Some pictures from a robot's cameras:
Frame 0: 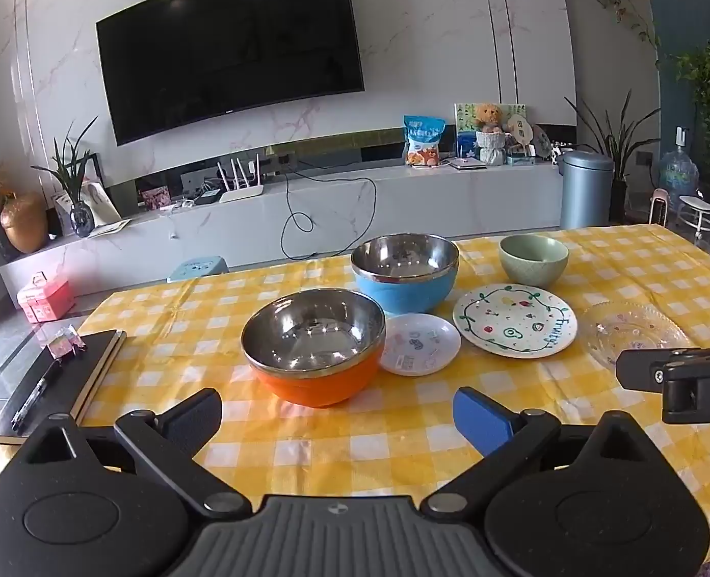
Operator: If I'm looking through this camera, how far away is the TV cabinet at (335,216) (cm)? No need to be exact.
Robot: About 158 cm
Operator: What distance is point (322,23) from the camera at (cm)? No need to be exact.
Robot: About 133 cm
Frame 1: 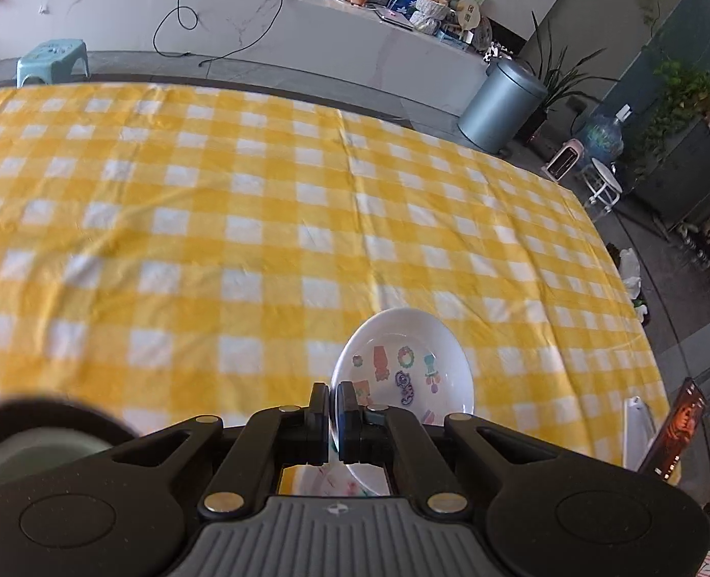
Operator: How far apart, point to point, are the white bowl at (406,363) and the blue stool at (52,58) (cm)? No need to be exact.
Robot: About 123 cm
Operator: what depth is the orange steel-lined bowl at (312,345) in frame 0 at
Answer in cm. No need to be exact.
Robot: About 35 cm
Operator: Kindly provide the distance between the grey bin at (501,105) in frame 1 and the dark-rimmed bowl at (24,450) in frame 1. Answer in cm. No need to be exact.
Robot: About 164 cm
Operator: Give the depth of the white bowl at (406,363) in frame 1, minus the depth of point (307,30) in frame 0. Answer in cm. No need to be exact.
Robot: -115 cm
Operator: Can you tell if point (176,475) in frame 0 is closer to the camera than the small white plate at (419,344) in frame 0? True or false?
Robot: True
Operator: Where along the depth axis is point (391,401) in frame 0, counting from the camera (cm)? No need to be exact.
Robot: About 33 cm
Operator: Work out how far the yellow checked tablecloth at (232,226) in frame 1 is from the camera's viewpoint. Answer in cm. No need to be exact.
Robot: About 30 cm
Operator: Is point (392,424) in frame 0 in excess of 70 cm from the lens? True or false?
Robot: False
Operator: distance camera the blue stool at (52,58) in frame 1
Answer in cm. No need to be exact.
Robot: About 67 cm
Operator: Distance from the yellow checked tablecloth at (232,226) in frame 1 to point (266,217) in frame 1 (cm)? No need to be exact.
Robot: About 3 cm
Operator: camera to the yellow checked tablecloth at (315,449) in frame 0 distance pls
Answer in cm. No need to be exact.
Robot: About 29 cm
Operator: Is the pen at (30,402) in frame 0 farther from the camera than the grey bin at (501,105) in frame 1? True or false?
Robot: False
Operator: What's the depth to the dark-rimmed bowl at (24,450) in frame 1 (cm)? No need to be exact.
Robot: About 9 cm
